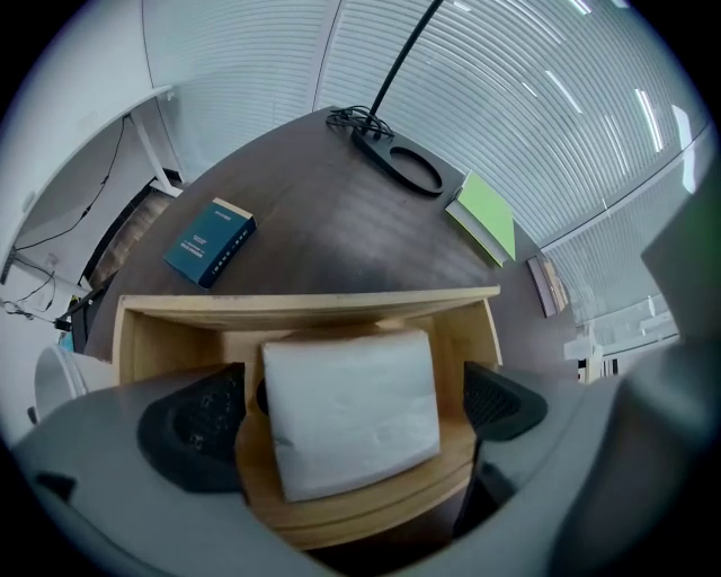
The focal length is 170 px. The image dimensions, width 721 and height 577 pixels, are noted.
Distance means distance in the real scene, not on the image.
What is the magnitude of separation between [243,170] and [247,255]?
0.447 feet

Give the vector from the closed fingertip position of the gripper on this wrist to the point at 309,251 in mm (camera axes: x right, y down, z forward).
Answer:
(-61, -88, 55)

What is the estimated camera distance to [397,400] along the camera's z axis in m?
0.080

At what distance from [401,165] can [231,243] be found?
307 mm

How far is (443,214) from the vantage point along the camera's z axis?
0.261 metres

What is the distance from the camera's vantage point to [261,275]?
0.466 feet

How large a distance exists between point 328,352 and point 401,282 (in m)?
0.129

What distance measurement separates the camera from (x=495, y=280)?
9.95 inches

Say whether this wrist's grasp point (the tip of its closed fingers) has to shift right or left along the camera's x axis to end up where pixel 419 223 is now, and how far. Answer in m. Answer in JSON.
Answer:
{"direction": "right", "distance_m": 0.075}

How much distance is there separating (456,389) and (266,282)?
204mm

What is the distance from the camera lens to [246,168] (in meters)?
0.175

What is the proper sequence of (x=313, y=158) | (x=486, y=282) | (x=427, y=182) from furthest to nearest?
(x=427, y=182) → (x=486, y=282) → (x=313, y=158)

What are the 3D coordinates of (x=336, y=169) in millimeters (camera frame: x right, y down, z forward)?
(-38, -172, 220)

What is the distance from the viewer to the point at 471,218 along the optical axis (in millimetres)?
250

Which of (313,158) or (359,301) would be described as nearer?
(359,301)

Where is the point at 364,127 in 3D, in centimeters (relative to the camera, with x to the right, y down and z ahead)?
(0.4, -29.3, 24.7)

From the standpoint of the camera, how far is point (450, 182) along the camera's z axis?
0.321 meters

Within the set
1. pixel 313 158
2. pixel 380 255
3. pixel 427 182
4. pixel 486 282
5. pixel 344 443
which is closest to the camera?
pixel 344 443

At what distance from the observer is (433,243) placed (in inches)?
8.91

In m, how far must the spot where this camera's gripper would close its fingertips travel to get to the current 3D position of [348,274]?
0.091

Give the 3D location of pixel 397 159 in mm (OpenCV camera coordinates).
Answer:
(67, -243, 278)

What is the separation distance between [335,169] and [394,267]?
17.1 centimetres

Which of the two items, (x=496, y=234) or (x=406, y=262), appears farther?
(x=496, y=234)

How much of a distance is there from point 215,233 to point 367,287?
0.152 meters

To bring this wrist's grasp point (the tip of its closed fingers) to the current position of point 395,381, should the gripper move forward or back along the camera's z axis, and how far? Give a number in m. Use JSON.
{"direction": "back", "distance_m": 0.027}

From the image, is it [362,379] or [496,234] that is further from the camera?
[496,234]

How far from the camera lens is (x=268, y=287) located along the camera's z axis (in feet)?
0.462
